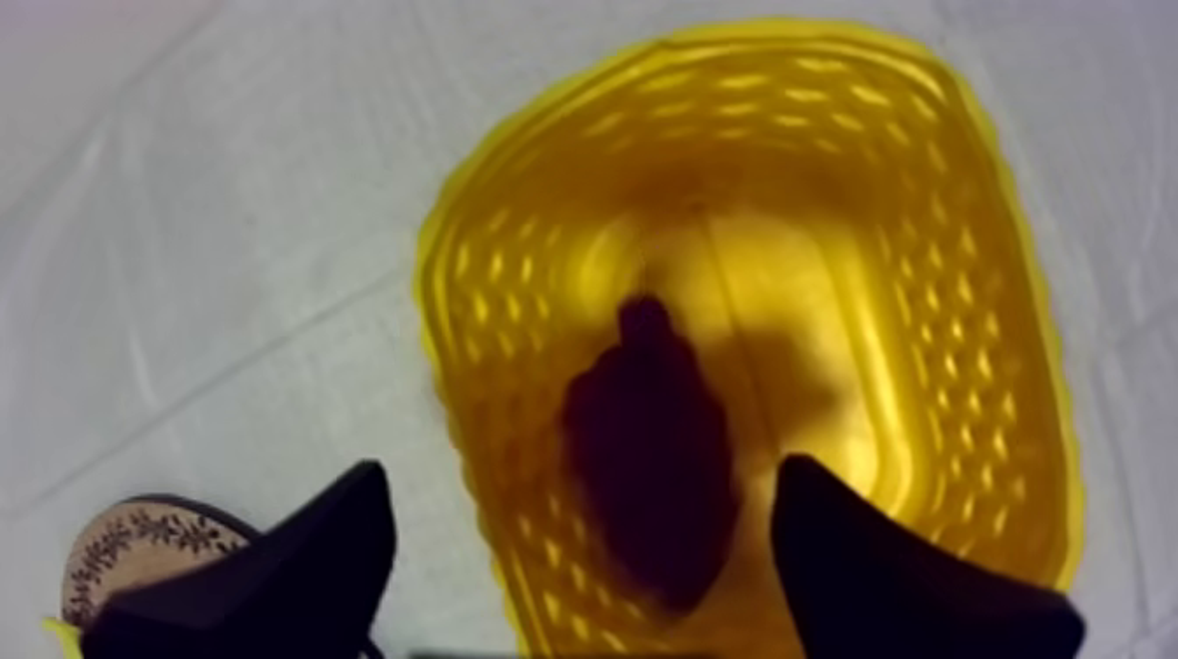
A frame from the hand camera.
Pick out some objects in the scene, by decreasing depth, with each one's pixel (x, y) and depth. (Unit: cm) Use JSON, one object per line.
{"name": "round wooden coaster", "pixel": [142, 542], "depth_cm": 32.3}
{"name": "yellow plastic basket", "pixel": [830, 214], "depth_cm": 27.7}
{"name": "dark purple grape bunch", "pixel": [647, 444], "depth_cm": 27.4}

